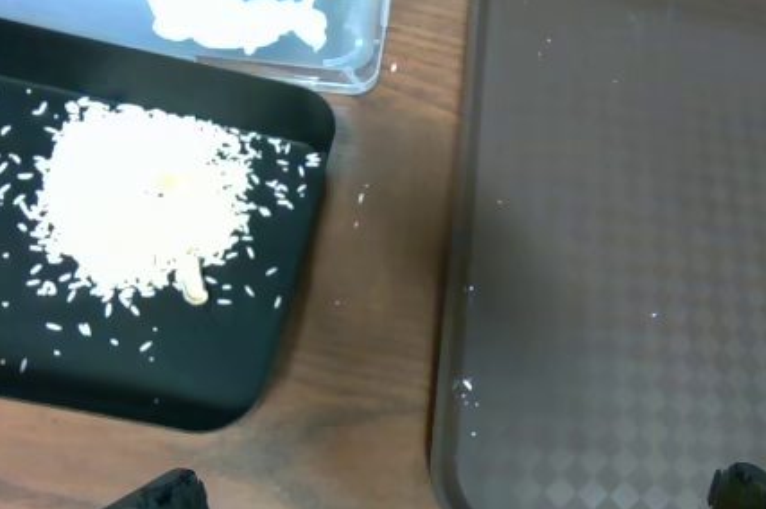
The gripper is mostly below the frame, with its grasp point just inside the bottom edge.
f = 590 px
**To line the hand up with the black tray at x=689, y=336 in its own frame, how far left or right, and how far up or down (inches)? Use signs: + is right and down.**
[5.4, 4.0]

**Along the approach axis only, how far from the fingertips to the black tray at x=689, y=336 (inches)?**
8.9

